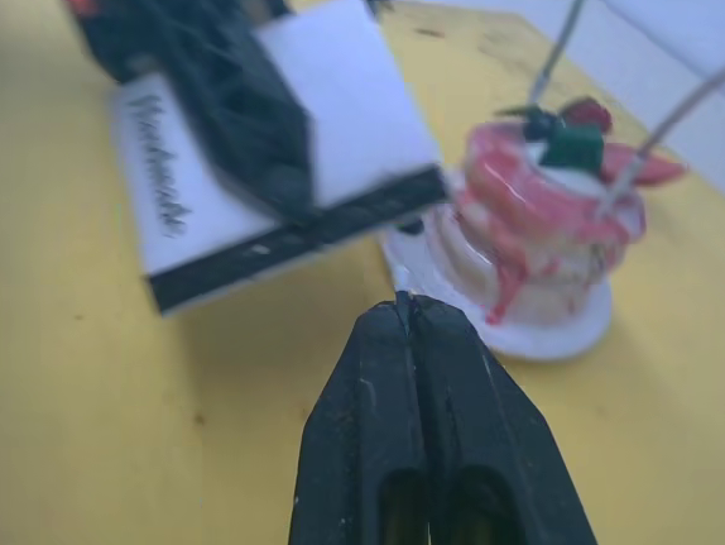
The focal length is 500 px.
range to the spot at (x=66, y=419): 16cm
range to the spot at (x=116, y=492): 15cm
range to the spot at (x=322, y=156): 14cm
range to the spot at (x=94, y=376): 17cm
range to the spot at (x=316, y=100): 14cm
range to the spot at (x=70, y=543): 14cm
